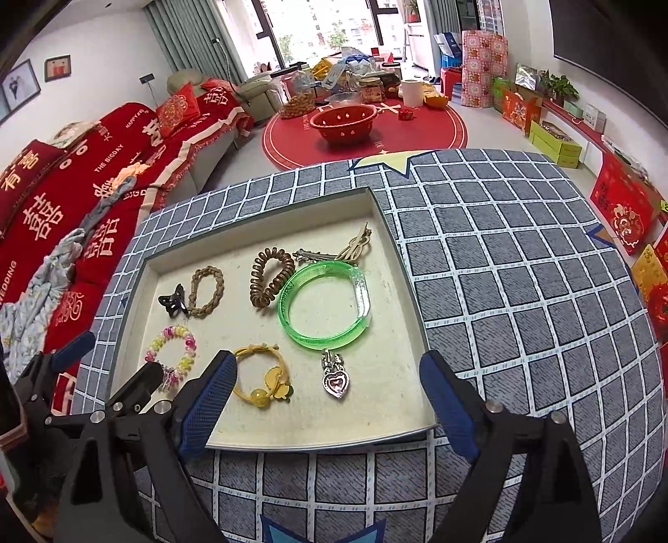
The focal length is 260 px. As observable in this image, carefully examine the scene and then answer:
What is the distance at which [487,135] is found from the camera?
127.2cm

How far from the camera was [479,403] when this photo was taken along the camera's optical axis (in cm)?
6.8

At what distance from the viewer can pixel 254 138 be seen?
197.2 centimetres

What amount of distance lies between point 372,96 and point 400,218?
82.8 centimetres

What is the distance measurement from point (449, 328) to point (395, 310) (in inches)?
1.78

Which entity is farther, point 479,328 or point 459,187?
point 459,187

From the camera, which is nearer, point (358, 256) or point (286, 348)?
point (286, 348)

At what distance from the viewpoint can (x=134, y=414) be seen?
10.5cm

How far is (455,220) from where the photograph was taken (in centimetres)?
23.0

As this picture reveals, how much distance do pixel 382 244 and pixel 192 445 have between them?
0.212m

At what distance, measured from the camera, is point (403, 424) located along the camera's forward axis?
145 mm

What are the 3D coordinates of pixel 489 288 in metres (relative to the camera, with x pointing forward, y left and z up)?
(0.182, -0.134, -0.003)

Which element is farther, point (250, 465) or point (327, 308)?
point (327, 308)

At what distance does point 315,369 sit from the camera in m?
0.180

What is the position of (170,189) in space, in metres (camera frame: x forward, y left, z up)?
(0.978, 0.733, 0.449)

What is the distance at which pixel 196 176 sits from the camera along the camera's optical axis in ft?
4.096

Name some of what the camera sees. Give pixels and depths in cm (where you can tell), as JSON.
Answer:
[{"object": "green bangle", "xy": [322, 341]}, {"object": "yellow hair tie", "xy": [259, 391]}, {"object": "silver heart pendant", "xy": [336, 382], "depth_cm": 16.8}]

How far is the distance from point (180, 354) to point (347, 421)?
16.8cm
